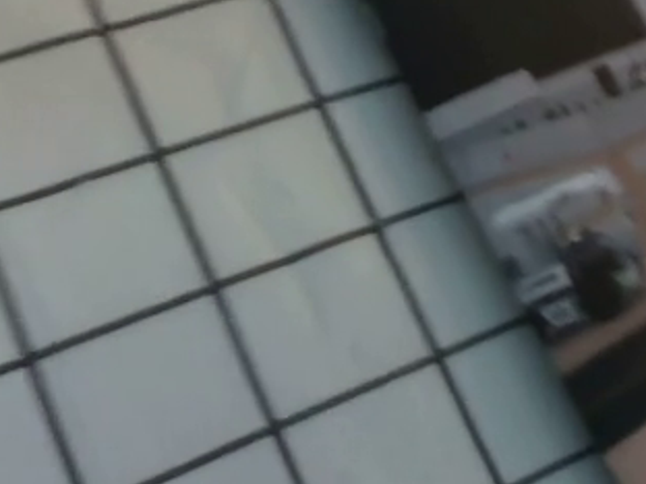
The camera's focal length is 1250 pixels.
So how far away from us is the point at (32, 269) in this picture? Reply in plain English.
Somewhere near 32.7 centimeters.
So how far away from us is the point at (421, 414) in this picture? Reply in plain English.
Somewhere near 33.5 centimeters.
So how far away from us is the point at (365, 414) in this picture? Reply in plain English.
Somewhere near 33.2 centimeters.
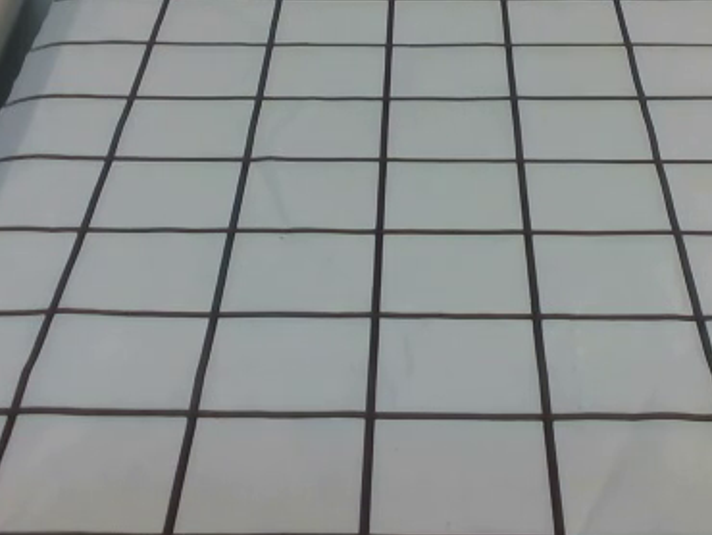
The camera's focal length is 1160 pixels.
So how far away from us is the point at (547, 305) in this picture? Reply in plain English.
Somewhere near 36.6 centimeters.
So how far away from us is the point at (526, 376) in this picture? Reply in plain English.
Somewhere near 34.3 centimeters.
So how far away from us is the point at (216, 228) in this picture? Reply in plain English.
Somewhere near 40.1 centimeters.
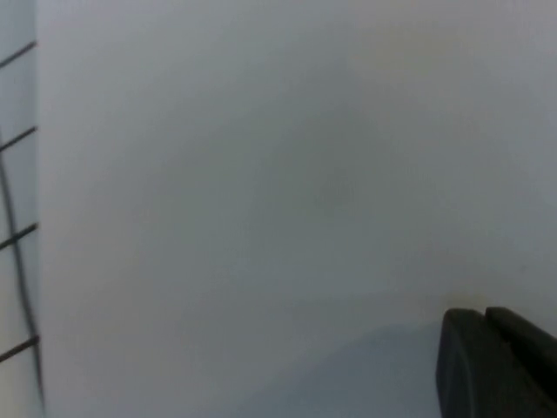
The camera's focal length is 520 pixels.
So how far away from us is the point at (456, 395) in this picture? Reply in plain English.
Somewhere near 9.9 centimeters.
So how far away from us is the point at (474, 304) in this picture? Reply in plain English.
Somewhere near 11.8 centimeters.
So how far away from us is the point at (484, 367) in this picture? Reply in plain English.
Somewhere near 8.6 centimeters.
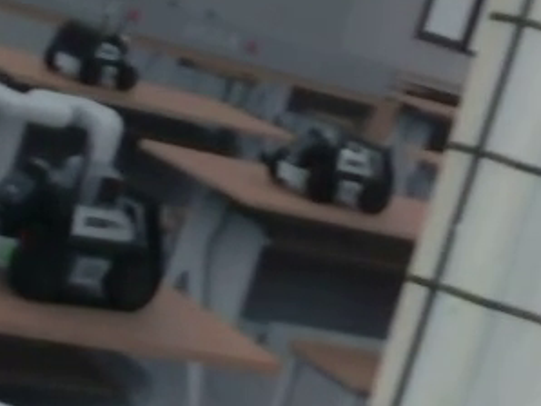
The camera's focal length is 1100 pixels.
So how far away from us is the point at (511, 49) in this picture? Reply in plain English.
Somewhere near 32.4 centimeters.
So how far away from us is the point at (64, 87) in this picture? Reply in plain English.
Somewhere near 33.1 centimeters.
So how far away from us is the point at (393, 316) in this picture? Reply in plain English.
Somewhere near 30.7 centimeters.
